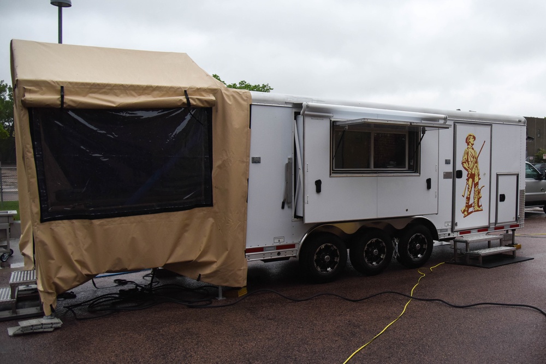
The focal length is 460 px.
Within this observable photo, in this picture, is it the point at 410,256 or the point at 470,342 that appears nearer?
the point at 470,342

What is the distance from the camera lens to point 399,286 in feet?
22.3

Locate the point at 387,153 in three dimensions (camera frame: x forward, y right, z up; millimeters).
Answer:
(7473, 1848, 457)

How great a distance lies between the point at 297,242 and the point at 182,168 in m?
1.99

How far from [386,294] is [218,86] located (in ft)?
11.8

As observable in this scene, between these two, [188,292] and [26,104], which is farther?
[188,292]

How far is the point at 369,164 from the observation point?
7.28 meters

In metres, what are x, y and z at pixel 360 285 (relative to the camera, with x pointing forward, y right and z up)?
(6.84, 1.28, -1.53)

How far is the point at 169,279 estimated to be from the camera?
23.9 feet

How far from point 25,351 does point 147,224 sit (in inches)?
72.0

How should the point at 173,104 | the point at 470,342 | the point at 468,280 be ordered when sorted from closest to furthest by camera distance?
the point at 470,342 < the point at 173,104 < the point at 468,280

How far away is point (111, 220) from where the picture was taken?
5453 millimetres

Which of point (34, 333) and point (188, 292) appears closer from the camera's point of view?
point (34, 333)

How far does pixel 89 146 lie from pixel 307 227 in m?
3.16

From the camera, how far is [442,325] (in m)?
5.19

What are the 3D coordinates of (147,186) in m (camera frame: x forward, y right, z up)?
(5.70, -1.54, -0.06)

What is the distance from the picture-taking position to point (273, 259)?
21.9 ft

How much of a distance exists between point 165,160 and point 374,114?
10.5ft

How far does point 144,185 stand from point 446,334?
384 cm

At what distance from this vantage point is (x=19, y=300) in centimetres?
593

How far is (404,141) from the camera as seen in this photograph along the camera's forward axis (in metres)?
7.64

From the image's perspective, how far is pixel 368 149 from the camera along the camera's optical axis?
7289 millimetres

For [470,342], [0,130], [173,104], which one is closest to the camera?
[470,342]
